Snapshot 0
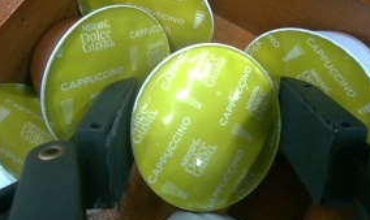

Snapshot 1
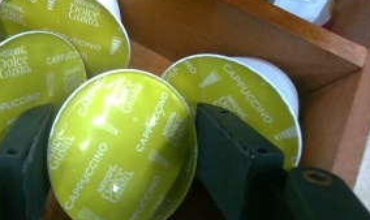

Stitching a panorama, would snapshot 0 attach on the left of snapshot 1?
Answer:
yes
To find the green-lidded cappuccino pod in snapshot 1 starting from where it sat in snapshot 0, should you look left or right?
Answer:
left
